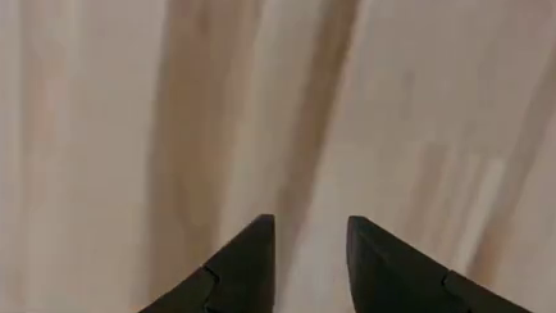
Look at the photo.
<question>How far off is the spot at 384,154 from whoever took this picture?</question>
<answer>I'd estimate 0.204 metres.</answer>
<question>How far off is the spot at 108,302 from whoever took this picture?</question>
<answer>I'd estimate 0.236 metres.</answer>
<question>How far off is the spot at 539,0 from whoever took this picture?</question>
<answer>I'd estimate 0.183 metres.</answer>
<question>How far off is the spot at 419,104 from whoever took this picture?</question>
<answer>I'd estimate 0.197 metres.</answer>
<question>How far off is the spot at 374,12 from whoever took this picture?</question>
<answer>I'd estimate 0.189 metres.</answer>
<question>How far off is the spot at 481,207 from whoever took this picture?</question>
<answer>I'd estimate 0.206 metres.</answer>
